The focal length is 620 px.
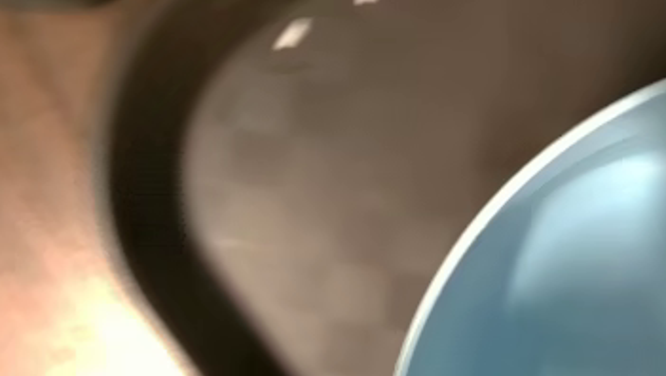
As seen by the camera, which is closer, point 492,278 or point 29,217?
point 492,278

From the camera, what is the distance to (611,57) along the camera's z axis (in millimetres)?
121

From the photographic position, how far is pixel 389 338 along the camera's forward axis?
5.17 inches

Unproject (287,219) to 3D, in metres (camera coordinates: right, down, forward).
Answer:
(-0.009, 0.007, 0.132)

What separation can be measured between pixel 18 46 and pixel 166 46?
0.041m

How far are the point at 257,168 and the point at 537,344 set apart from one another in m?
0.070

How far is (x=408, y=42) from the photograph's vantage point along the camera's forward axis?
12.6 cm

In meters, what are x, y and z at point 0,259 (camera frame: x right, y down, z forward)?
(-0.077, 0.017, 0.148)

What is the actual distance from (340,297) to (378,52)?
2.04 inches

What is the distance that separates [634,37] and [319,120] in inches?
2.57

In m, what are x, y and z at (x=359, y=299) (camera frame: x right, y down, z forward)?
(0.006, 0.024, 0.132)

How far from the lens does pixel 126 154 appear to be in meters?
0.131

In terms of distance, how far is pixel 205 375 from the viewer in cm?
13.8

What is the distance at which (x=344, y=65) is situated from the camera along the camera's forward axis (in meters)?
0.128

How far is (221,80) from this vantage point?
132 mm

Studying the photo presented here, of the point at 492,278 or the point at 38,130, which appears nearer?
the point at 492,278

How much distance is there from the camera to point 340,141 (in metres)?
0.129

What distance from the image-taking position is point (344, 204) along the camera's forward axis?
0.131 m

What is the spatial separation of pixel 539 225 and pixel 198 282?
0.074m
